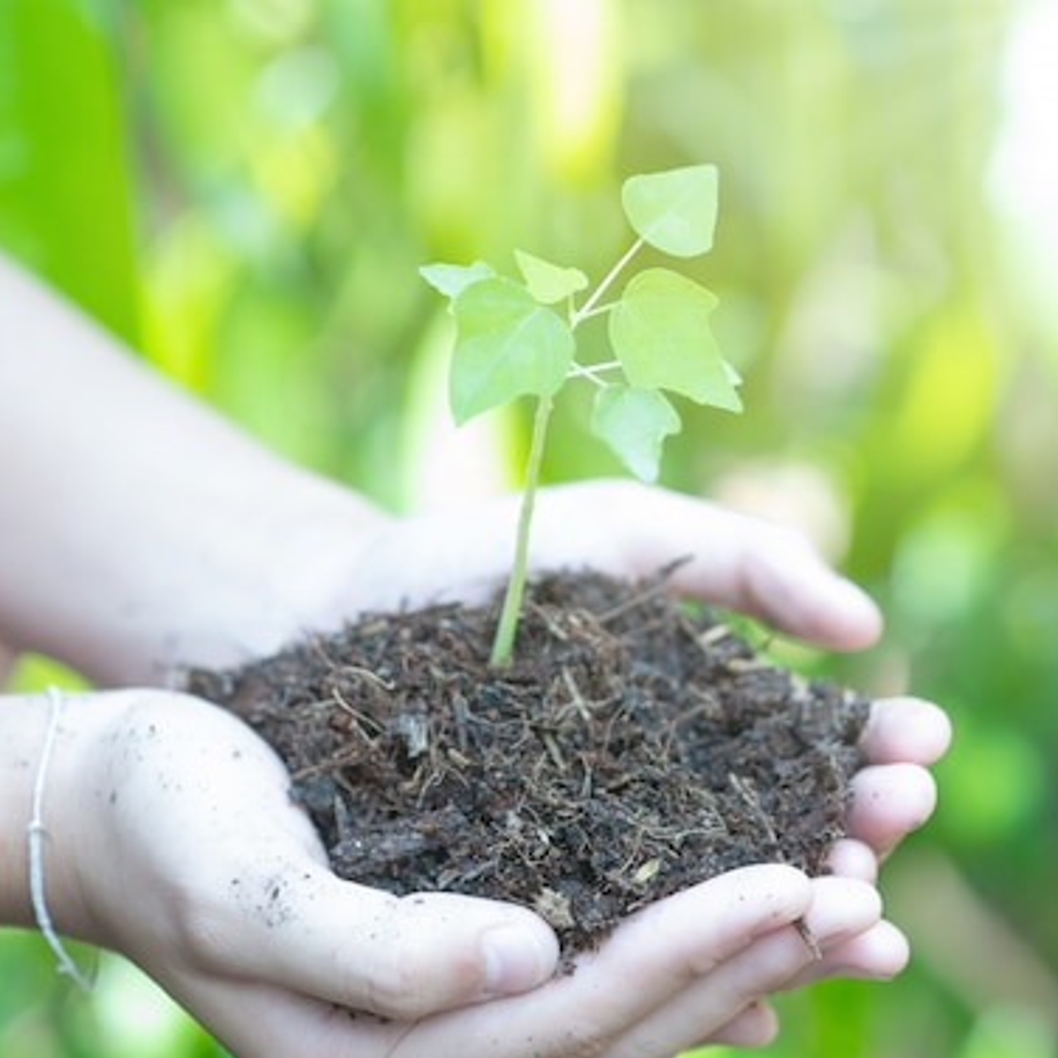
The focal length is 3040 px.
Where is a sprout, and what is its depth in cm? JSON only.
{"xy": [550, 364], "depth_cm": 57.5}
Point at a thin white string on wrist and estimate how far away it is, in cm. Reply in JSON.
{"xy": [40, 851], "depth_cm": 60.2}
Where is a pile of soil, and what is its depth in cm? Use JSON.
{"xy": [552, 752], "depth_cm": 59.5}
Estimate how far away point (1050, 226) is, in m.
0.777
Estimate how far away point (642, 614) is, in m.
0.658
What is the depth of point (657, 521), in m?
0.689
